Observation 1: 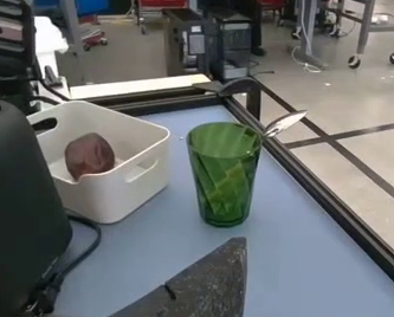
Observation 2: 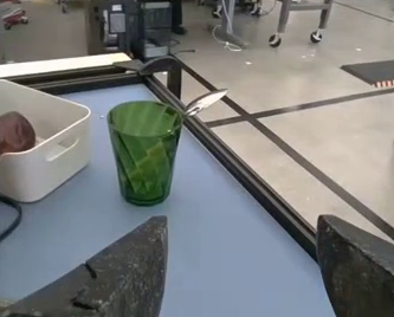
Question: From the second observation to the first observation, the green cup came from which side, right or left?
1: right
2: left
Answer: 2

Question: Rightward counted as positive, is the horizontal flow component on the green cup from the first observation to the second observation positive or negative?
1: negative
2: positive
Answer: 1

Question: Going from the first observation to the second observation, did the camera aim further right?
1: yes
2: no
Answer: 1

